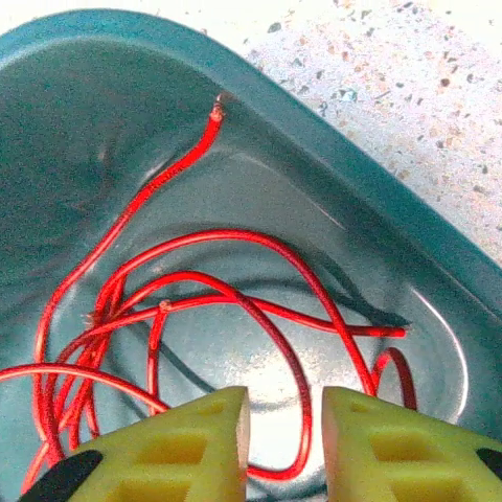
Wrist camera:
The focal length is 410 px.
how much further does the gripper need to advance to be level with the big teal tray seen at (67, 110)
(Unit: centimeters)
3.4 cm.
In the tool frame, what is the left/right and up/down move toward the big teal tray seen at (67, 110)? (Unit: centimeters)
Left: 5.2 cm / up: 6.0 cm.
